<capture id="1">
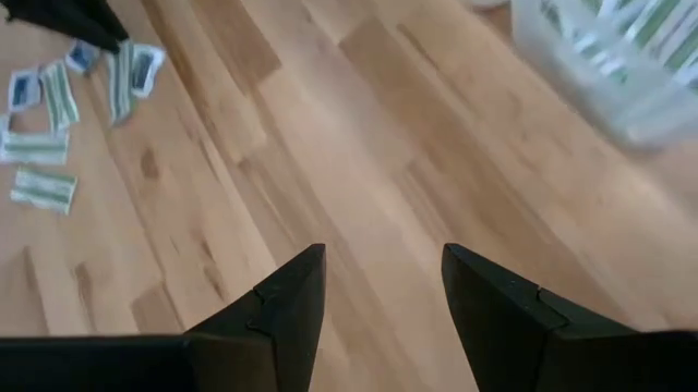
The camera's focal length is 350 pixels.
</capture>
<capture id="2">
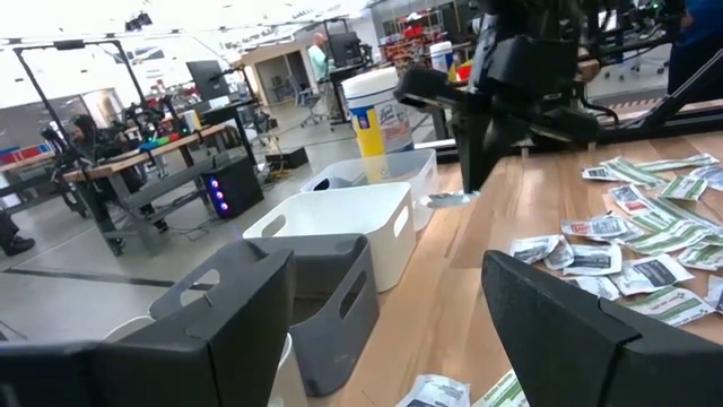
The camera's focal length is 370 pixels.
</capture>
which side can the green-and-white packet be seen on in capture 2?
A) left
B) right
B) right
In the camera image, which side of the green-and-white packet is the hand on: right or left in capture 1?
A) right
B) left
A) right
